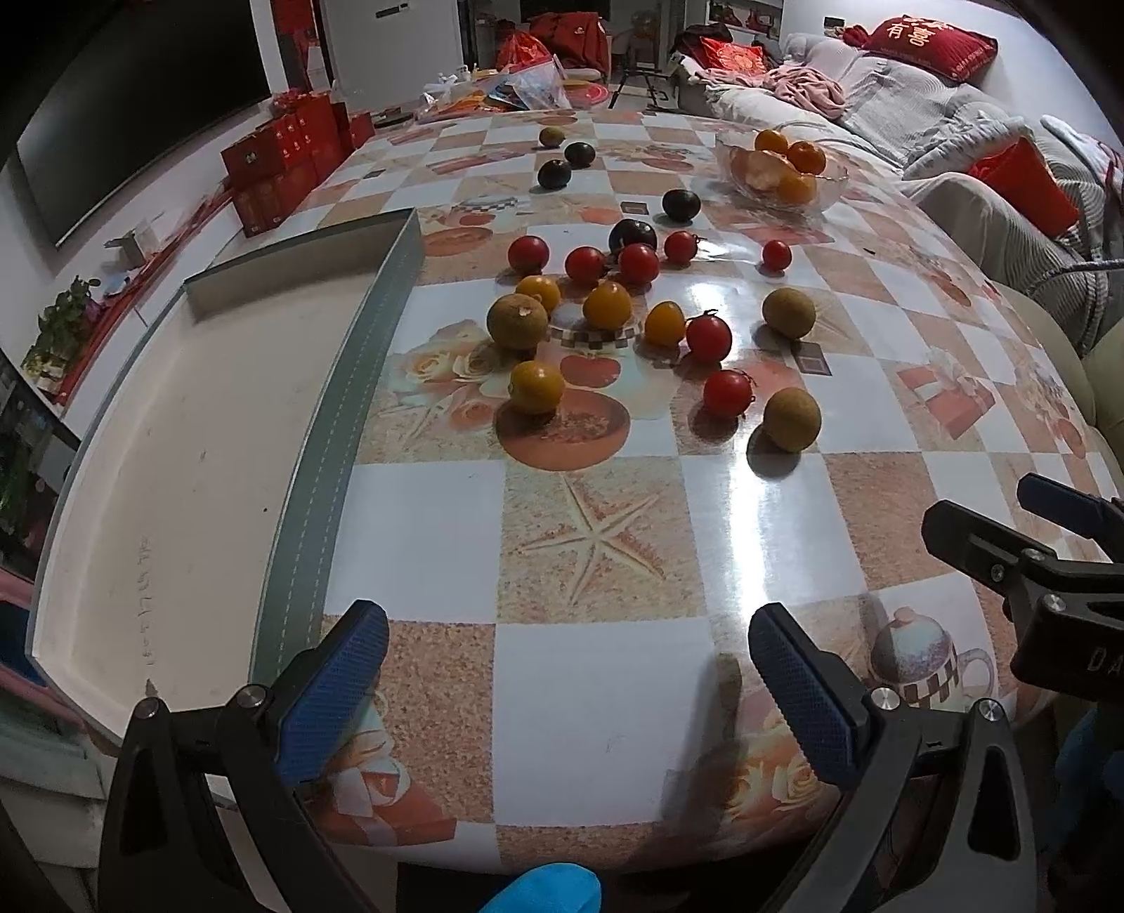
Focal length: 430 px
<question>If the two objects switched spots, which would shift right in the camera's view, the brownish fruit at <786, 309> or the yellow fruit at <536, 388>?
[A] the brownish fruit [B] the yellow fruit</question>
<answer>B</answer>
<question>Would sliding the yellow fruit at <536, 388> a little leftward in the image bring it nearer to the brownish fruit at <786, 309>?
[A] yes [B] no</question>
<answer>B</answer>
